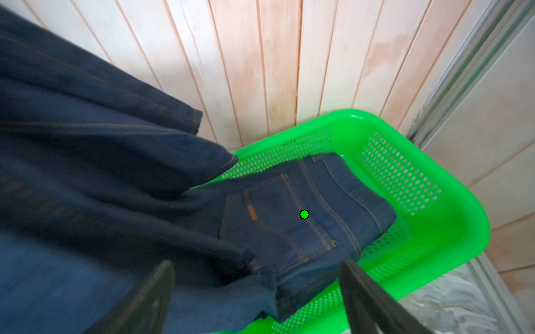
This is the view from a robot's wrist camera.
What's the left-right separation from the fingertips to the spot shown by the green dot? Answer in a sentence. To be in line with the spot shown by the green dot, the fingertips should slide 88mm to the right.
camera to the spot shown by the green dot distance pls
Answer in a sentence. From the lens, the spot shown by the green dot is about 321mm away.
